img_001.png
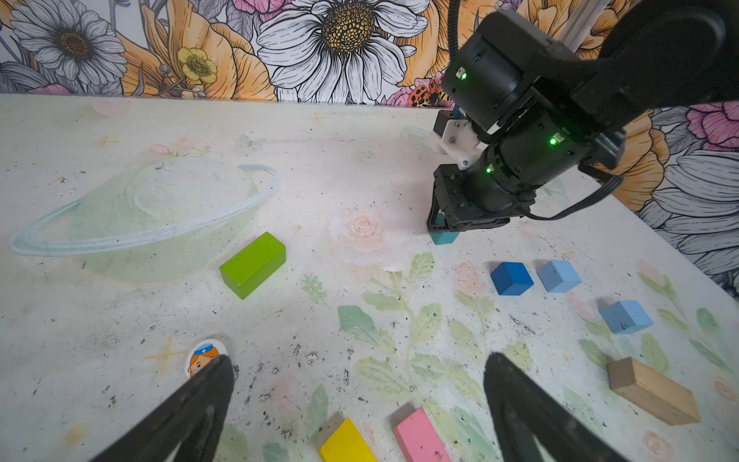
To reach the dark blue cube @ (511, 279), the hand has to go right.
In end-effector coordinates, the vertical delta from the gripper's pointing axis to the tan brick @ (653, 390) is 17.1cm down.
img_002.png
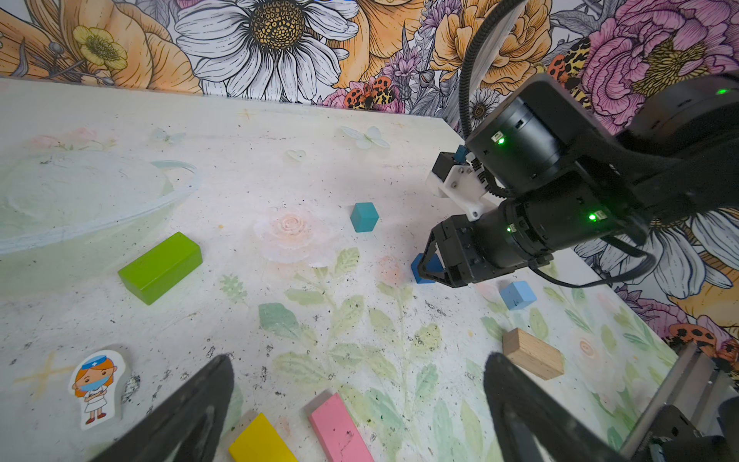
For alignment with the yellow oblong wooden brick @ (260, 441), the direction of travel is left.
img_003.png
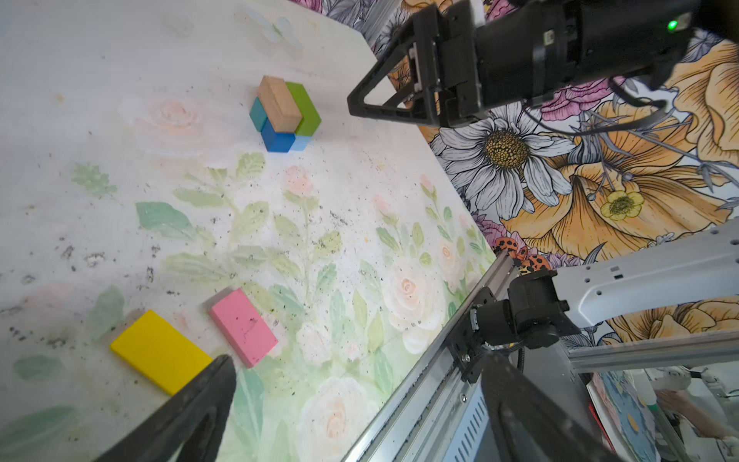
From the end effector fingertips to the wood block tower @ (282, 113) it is 29.7cm.
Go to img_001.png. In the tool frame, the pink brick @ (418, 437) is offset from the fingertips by 4.9cm right, 15.5cm down and 5.4cm forward.
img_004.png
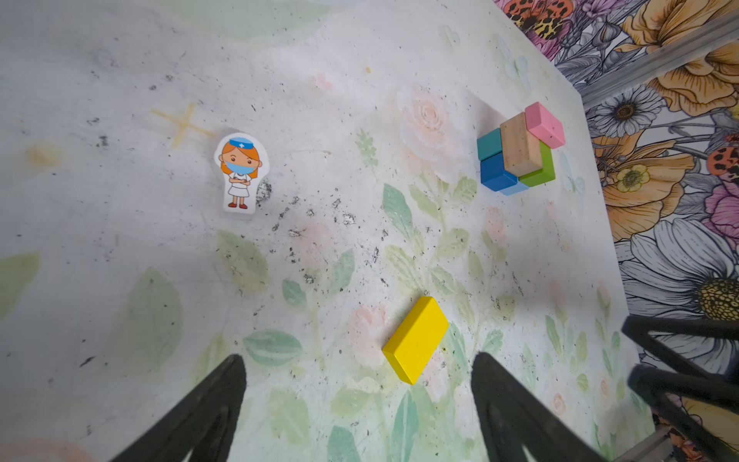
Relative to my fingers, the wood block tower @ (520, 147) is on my right.
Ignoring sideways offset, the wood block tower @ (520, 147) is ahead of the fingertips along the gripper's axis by 23.8cm.
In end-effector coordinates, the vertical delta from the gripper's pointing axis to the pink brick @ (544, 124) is 5.0cm up.
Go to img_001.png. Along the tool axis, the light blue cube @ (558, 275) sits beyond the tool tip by 20.9cm.
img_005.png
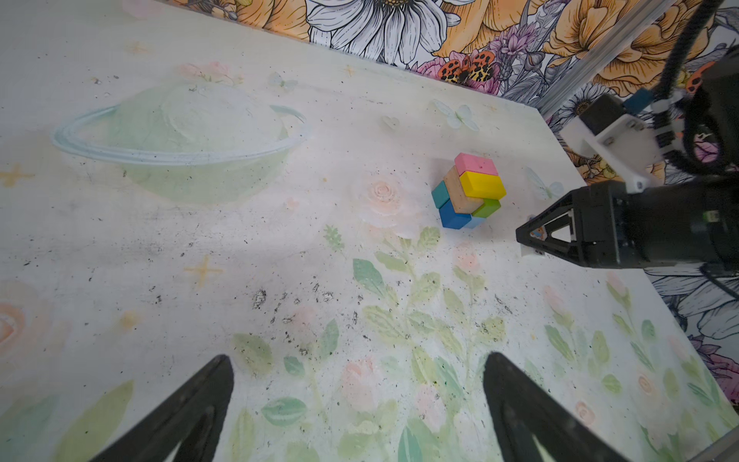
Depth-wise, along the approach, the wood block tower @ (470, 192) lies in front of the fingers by 26.1cm.
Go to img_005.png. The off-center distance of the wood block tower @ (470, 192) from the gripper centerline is 14.9cm right.
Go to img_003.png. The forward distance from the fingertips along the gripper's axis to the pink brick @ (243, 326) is 10.7cm.
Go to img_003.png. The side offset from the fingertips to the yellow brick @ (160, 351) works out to 14.4cm left.
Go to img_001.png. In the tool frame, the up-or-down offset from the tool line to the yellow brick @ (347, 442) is 14.6cm down.
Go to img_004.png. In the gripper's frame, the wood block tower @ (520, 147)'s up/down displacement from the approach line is 2.5cm up.
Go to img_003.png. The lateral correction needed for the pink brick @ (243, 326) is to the left.
